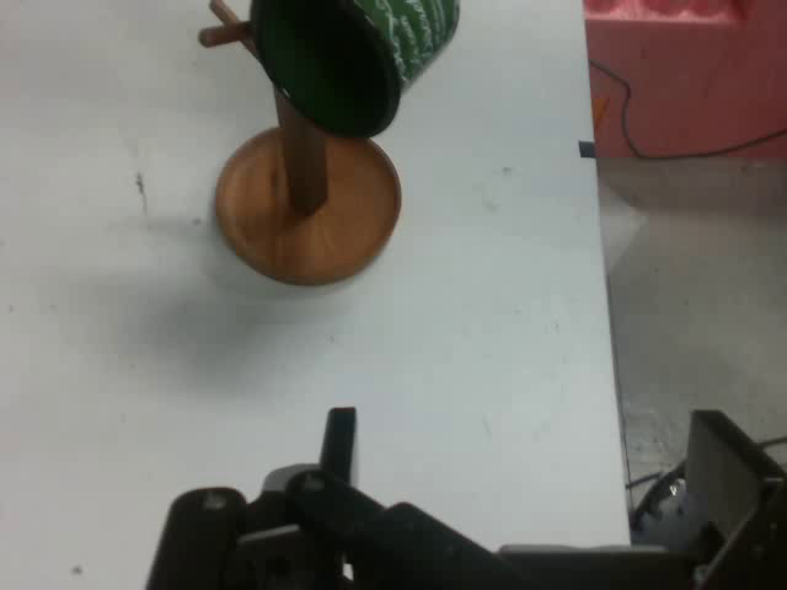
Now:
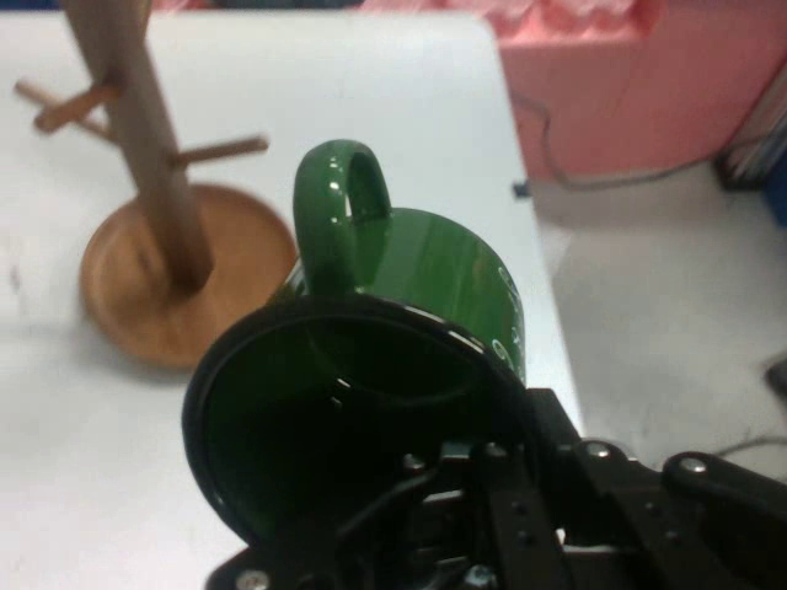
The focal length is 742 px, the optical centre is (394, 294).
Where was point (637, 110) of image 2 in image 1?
[725, 96]
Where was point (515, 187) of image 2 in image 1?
[581, 148]
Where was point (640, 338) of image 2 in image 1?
[697, 320]
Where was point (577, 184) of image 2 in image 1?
[656, 165]
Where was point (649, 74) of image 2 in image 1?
[740, 61]
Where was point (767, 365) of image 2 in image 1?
out of view
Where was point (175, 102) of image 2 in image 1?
hidden
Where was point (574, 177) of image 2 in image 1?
[654, 157]
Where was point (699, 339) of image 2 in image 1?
[756, 328]
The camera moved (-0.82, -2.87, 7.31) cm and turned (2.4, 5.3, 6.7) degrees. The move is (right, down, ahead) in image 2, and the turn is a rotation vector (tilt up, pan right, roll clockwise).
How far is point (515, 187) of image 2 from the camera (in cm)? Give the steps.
Same point in image 1: (581, 148)
Lens distortion: small
With the camera's turn undone = (581, 148) rotated by (-2.4, -5.3, -6.7) degrees = (493, 166)
Disparity in x = 493 - 515 = -22 px
Pixels from centre = 493 - 394 = 99 px
Depth = (focal length * move right - pixels from centre * move ahead) / disparity = (742 * (-0.82) - 99 * 7.31) / (-22) = (-608.44 - 723.69) / (-22) = -1332.13 / (-22) = 60.6 cm
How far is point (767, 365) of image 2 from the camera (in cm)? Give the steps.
Same point in image 1: out of view, so can't triangulate
Depth by eye: about 122.5 cm
